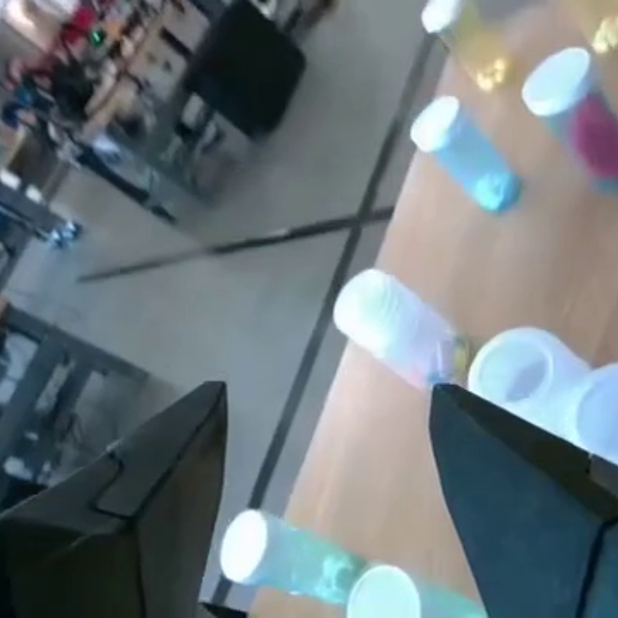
<question>Assuming camera axes x right, y down, z forward, what's the position vector of the light blue bottle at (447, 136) with respect to the gripper fingertips, in cm?</question>
<answer>6.2, -10.0, 14.3</answer>
